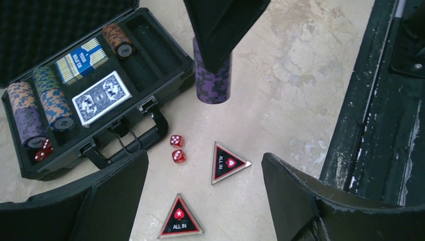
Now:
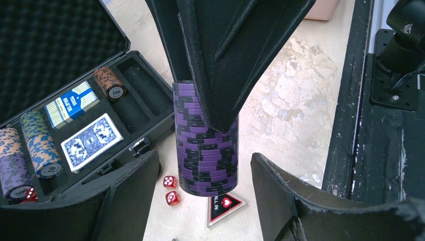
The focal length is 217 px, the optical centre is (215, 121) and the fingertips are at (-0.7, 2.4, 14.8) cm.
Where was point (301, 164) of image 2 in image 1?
[308, 130]
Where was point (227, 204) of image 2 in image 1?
[231, 164]
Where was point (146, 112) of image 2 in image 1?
[155, 71]
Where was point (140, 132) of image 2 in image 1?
[148, 91]
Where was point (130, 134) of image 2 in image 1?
[138, 92]
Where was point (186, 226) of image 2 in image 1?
[190, 182]
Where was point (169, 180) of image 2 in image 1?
[175, 139]
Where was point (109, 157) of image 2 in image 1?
[117, 114]
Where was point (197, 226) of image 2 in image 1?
[201, 183]
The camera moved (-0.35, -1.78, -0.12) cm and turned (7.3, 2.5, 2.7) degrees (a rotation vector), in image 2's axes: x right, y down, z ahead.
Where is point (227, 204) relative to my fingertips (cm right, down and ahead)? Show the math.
In image 1: (231, 164)
Lens distortion: small
With the camera's turn undone = (231, 164) rotated by (-7.3, -2.5, -2.7) degrees = (225, 193)
Parallax in y = 193 - 204 = -11 px
Pixels from centre = 193 - 121 = 72 px
Depth = (focal length * move down - pixels from centre * move ahead) / parallax = (217 * (-1.78) - 72 * (-0.12)) / (-11) = (-386.26 - (-8.64)) / (-11) = -377.62 / (-11) = 34.3 cm
Right of the camera = (x - centre x) * depth / focal length = (227 - 215) * 34.3 / 217 = 1.9 cm
Down from the camera = (y - centre y) * depth / focal length = (204 - 121) * 34.3 / 217 = 13.1 cm
Offset = (right, down, depth) - fingertips = (1.9, 13.1, 34.3) - (-0.7, 2.4, 14.8) = (2.6, 10.7, 19.5) cm
Would the fingertips close on that exact spot? no
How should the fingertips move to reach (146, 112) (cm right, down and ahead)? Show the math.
In image 1: (155, 71)
Lens distortion: small
With the camera's turn undone = (155, 71) rotated by (-7.3, -2.5, -2.7) degrees = (144, 102)
Parallax in y = 102 - 112 = -10 px
Pixels from centre = 102 - 121 = -19 px
Depth = (focal length * move down - pixels from centre * move ahead) / parallax = (217 * (-1.78) - (-19) * (-0.12)) / (-10) = (-386.26 - 2.28) / (-10) = -388.54 / (-10) = 38.9 cm
Right of the camera = (x - centre x) * depth / focal length = (146 - 215) * 38.9 / 217 = -12.4 cm
Down from the camera = (y - centre y) * depth / focal length = (112 - 121) * 38.9 / 217 = -1.6 cm
Offset = (right, down, depth) - fingertips = (-12.4, -1.6, 38.9) - (-0.7, 2.4, 14.8) = (-11.7, -4.0, 24.1) cm
Would the fingertips close on that exact spot? no
